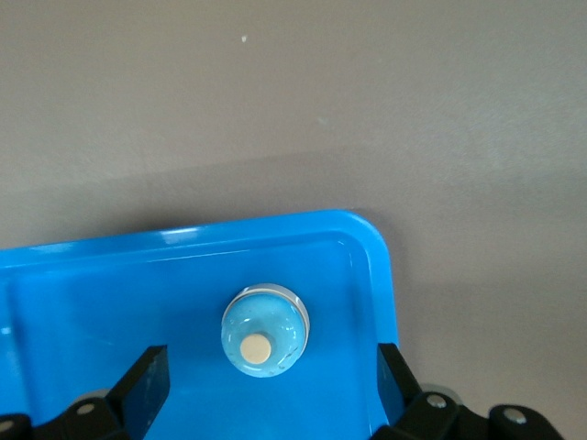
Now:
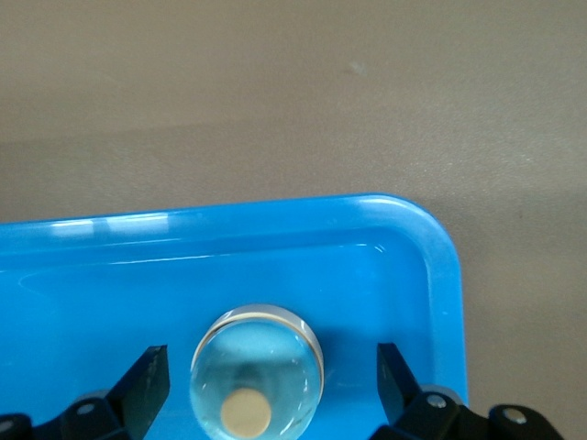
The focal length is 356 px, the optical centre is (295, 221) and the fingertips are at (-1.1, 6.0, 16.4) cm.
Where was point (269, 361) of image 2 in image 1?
[269, 318]
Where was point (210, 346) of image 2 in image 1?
[233, 310]
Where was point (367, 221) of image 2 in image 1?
[327, 228]
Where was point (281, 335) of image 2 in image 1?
[277, 302]
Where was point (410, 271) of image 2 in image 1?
[360, 259]
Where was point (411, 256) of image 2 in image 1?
[358, 249]
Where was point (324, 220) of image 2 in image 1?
[300, 228]
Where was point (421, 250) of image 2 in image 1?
[363, 245]
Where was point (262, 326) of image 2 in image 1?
[265, 297]
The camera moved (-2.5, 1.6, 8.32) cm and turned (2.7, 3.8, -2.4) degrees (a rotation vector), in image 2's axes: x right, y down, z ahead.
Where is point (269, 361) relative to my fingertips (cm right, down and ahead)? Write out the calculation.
In image 1: (269, 318)
Lens distortion: small
With the camera's turn undone = (269, 318) rotated by (-2.7, -3.8, 2.4) degrees = (240, 335)
Disparity in x = 240 − 269 = -29 px
Pixels from centre = 240 − 295 = -55 px
Depth = (focal length × move right − pixels from centre × move ahead) ÷ disparity = (356 × (-2.5) − (-55) × 8.32) ÷ (-29) = (-890 − (-457.6)) ÷ (-29) = -432.4 ÷ (-29) = 14.9 cm
Right of the camera = (x − centre x) × depth ÷ focal length = (269 − 295) × 14.9 ÷ 356 = -1.1 cm
Down from the camera = (y − centre y) × depth ÷ focal length = (361 − 221) × 14.9 ÷ 356 = 5.9 cm
Offset = (right, down, depth) − fingertips = (-1.1, 5.9, 14.9) − (-1.1, 6.0, 16.4) = (0.0, -0.1, -1.5) cm
Would closing now pinch that exact spot? yes
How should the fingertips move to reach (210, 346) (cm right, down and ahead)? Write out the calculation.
In image 1: (233, 310)
Lens distortion: small
With the camera's turn undone = (233, 310) rotated by (-2.7, -3.8, 2.4) degrees = (203, 326)
Disparity in y = 326 − 346 = -20 px
Pixels from centre = 326 − 221 = 105 px
Depth = (focal length × move down − pixels from centre × move ahead) ÷ disparity = (356 × 1.6 − 105 × 8.32) ÷ (-20) = (569.6 − 873.6) ÷ (-20) = -304 ÷ (-20) = 15.2 cm
Right of the camera = (x − centre x) × depth ÷ focal length = (210 − 295) × 15.2 ÷ 356 = -3.6 cm
Down from the camera = (y − centre y) × depth ÷ focal length = (346 − 221) × 15.2 ÷ 356 = 5.3 cm
Offset = (right, down, depth) − fingertips = (-3.6, 5.3, 15.2) − (-1.1, 6.0, 16.4) = (-2.5, -0.7, -1.2) cm
Would closing now pinch that exact spot? maybe
